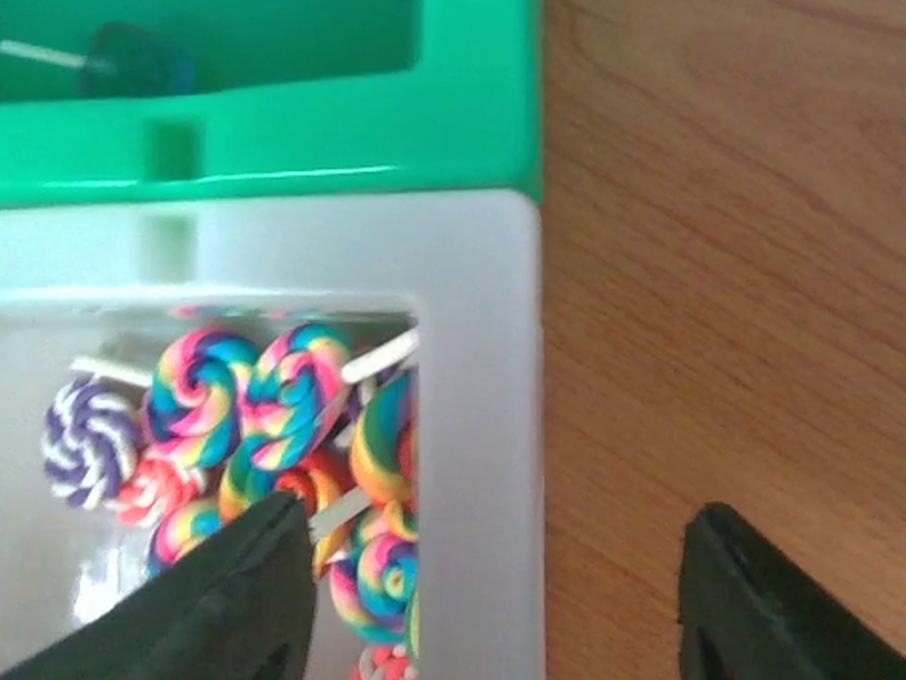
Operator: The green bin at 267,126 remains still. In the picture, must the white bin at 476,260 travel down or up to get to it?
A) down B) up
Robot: B
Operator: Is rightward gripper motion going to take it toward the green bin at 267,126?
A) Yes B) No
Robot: B
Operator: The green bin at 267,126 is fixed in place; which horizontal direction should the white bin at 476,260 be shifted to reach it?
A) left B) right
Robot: A
